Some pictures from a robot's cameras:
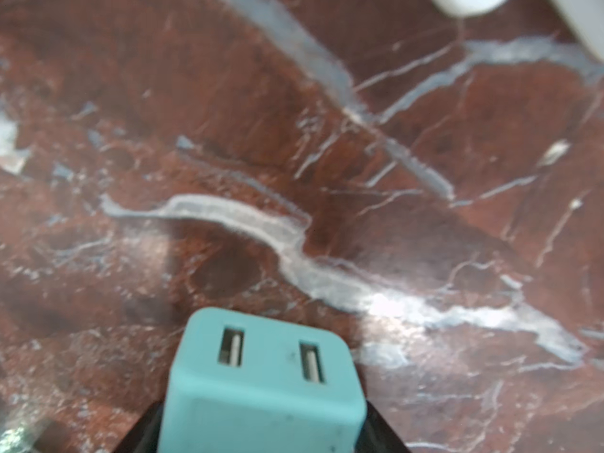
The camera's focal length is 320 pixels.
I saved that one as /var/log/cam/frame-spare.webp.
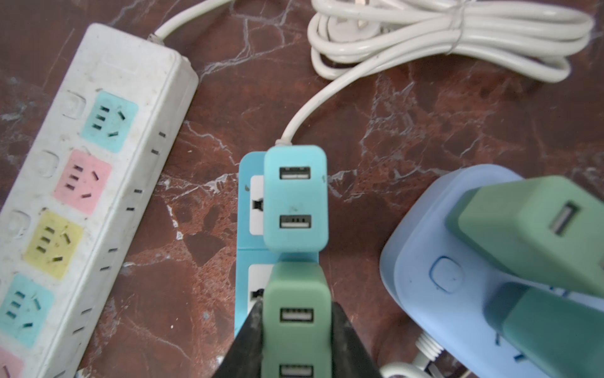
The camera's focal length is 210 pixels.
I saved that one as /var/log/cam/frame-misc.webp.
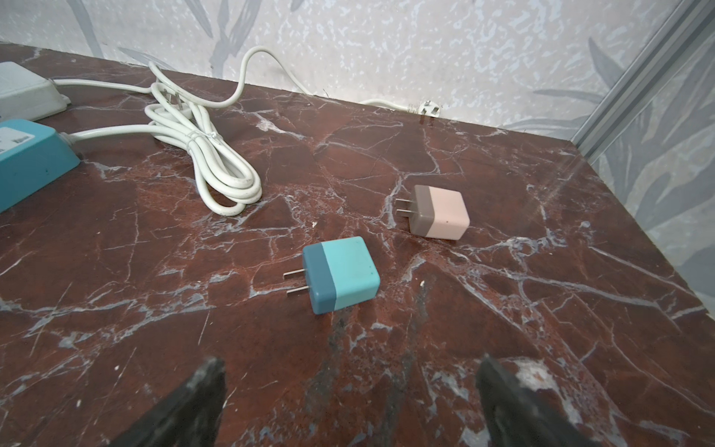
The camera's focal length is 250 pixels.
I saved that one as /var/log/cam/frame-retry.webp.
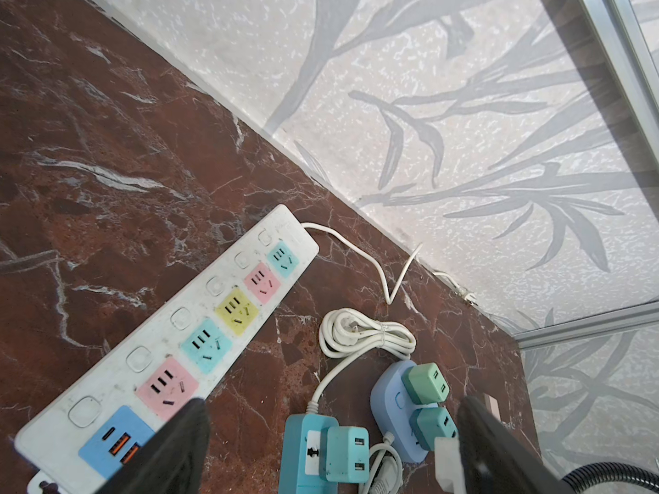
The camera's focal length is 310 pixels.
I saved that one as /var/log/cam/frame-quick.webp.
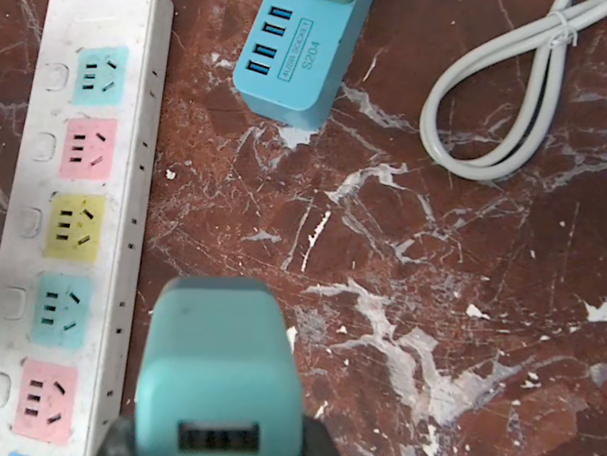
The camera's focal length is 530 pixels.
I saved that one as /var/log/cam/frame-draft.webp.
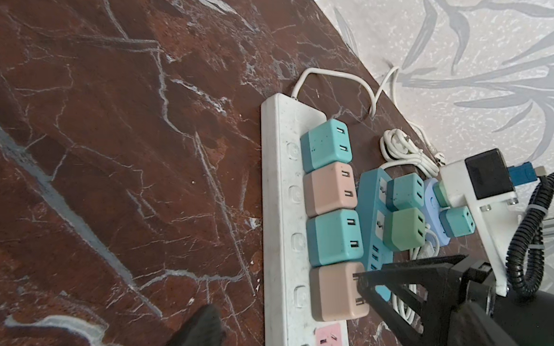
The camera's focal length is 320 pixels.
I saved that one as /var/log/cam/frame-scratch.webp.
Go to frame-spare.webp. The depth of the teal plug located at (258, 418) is 6.2 cm.
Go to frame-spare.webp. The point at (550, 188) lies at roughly 7.7 cm from the camera.
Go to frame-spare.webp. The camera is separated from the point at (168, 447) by 6.1 cm.
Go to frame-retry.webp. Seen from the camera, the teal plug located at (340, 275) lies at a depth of 16.5 cm.
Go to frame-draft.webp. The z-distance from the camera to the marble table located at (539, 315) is 27.4 cm.
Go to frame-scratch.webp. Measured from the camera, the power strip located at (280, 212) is 29.7 cm away.
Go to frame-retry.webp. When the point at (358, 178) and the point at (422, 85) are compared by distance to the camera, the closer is the point at (358, 178).
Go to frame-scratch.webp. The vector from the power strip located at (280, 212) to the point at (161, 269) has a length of 9.8 cm.
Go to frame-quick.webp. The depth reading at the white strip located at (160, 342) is 25.8 cm.
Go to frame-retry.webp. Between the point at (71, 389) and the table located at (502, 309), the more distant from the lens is the table located at (502, 309).
